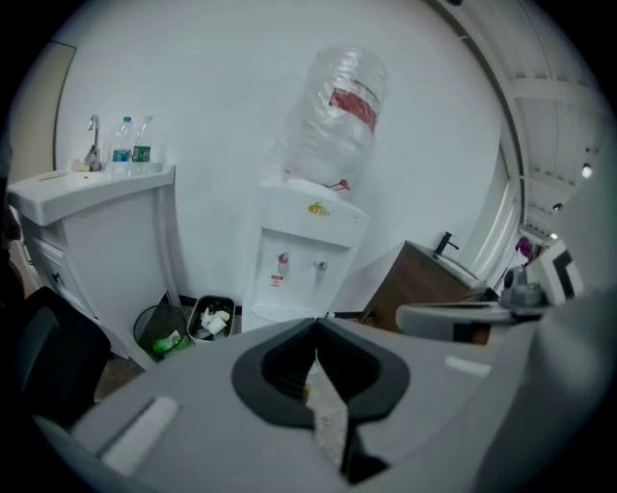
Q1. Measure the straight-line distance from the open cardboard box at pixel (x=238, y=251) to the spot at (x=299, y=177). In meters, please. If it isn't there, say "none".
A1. none

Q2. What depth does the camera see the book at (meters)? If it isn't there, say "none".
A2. none

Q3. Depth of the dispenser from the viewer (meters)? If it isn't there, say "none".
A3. The depth is 0.400 m.

